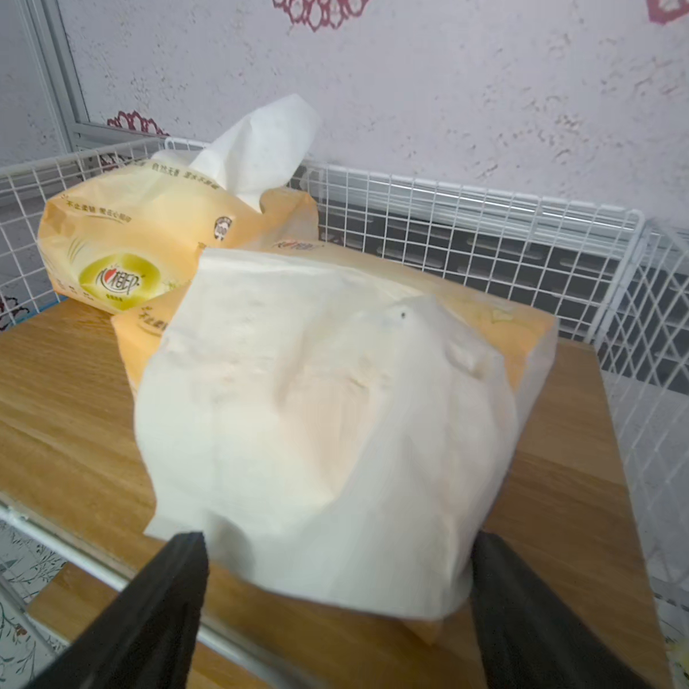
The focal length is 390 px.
the white tissue at (253, 159) width across - 4.1 cm
